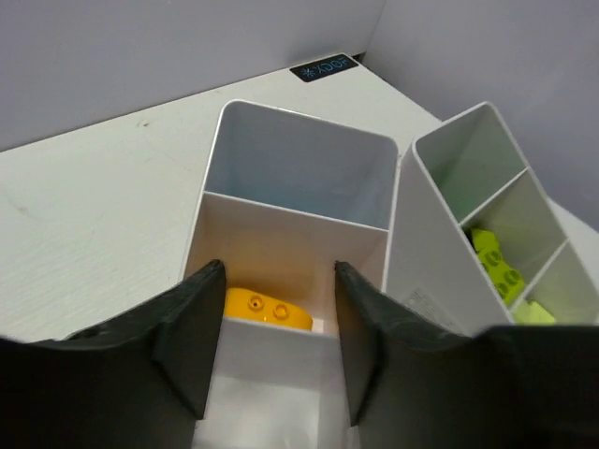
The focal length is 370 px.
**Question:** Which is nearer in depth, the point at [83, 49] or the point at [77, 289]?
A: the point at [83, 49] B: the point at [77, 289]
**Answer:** B

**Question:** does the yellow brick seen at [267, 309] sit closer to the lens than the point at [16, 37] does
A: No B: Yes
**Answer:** B

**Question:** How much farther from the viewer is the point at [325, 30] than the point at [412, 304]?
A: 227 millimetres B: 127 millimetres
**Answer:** A

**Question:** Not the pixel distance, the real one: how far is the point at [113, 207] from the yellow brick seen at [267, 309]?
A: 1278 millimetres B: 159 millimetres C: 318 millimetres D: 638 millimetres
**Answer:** B

